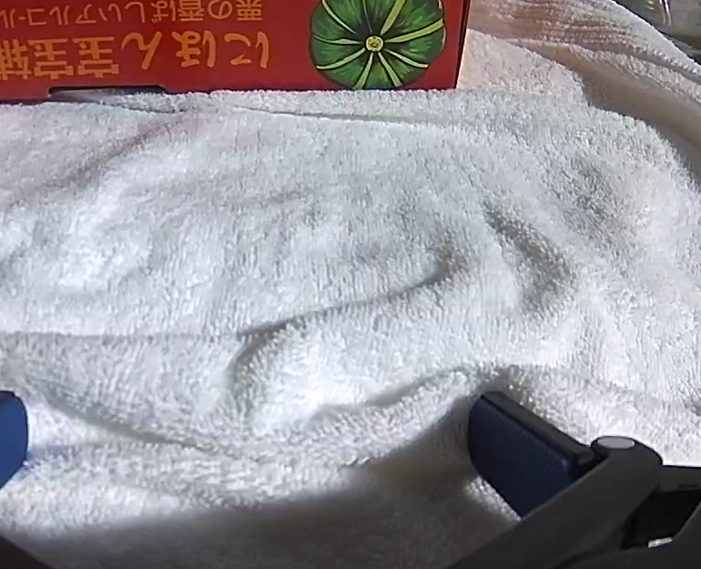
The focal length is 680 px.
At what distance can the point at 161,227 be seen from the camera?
202 mm

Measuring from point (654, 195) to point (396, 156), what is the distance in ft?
0.353

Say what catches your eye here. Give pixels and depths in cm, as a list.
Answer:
- red box [140,40]: 26.9 cm

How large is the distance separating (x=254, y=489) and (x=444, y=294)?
0.233 ft

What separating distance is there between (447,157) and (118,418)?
18.0 centimetres

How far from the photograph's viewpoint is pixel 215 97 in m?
0.286

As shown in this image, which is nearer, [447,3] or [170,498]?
[170,498]

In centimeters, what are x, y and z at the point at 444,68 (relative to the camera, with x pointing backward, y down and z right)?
(-28.8, -9.4, 4.3)

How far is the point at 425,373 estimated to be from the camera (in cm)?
16.2

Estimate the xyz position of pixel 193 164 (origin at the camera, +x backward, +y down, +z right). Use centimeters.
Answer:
(-24.6, -4.5, -5.8)

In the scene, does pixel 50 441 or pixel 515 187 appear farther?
pixel 515 187

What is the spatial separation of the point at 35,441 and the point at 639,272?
0.185 metres

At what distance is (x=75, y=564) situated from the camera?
123mm

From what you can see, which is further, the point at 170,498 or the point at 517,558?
the point at 170,498

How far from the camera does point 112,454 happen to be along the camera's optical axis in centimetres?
13.8

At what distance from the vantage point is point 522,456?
115 millimetres

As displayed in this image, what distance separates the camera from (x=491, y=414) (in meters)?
0.132

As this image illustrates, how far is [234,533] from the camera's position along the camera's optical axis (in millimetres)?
134
